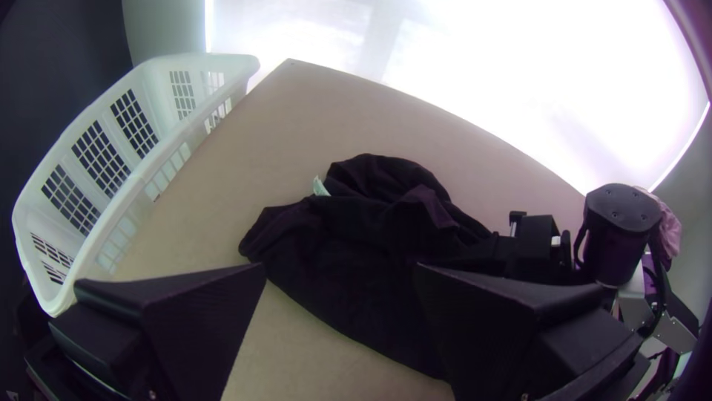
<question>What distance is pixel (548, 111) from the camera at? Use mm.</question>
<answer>Roughly 536 mm</answer>
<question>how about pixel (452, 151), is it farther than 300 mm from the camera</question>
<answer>Yes</answer>
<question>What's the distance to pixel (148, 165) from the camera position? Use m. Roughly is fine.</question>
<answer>Roughly 0.25 m</answer>
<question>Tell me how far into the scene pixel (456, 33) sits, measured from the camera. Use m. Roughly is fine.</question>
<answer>Roughly 0.49 m</answer>
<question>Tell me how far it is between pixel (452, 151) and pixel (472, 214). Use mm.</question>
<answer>Roughly 137 mm</answer>
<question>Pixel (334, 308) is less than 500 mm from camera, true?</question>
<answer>Yes</answer>
